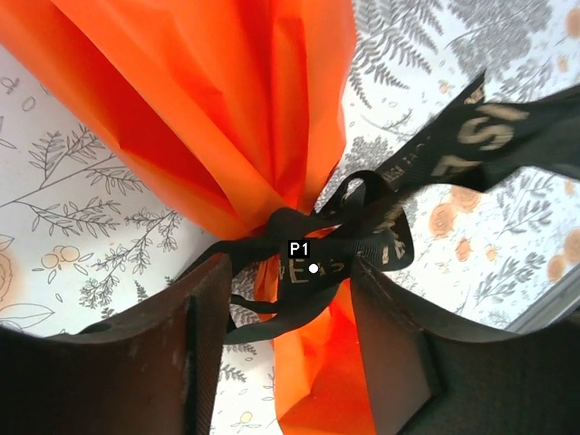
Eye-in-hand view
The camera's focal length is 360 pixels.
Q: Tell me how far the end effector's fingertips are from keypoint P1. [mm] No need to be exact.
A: 10 millimetres
